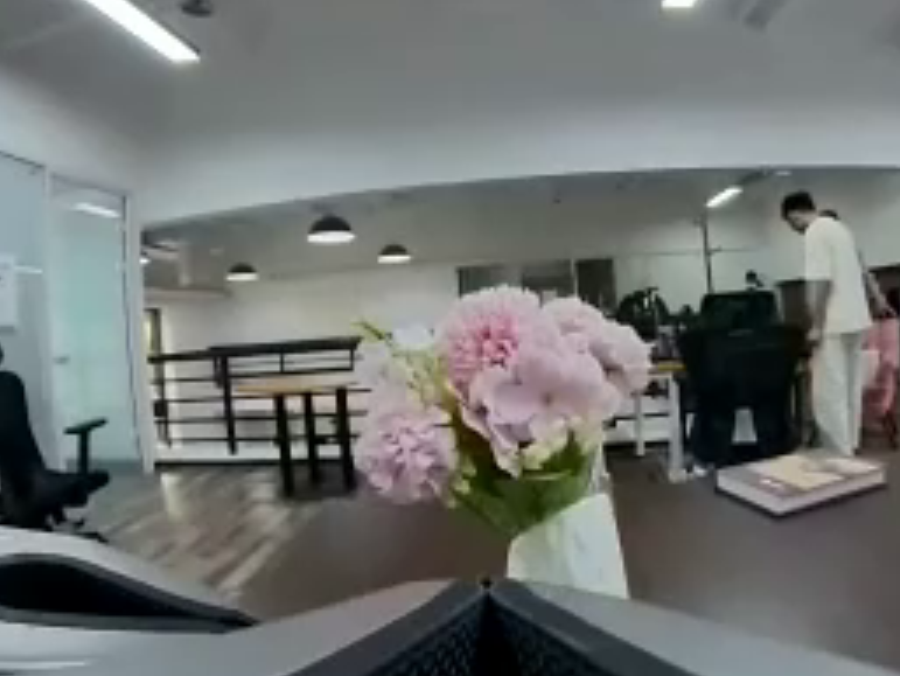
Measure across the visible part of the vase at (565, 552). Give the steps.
Physical span ~ 5.5 cm
Endpoints: (510, 563), (617, 543)
Apparent span = sqrt((617 - 510)**2 + (563 - 543)**2) = 109 px
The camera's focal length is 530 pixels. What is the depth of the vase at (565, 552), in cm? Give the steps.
Depth = focal length * physical span / apparent span = 530 * 5.5 / 109 = 26.7 cm
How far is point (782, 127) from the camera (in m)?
3.762
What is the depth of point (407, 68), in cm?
392.4
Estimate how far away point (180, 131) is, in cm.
402.3
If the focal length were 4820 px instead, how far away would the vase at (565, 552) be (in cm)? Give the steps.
Depth = focal length * physical span / apparent span = 4820 * 5.5 / 109 = 243.2 cm
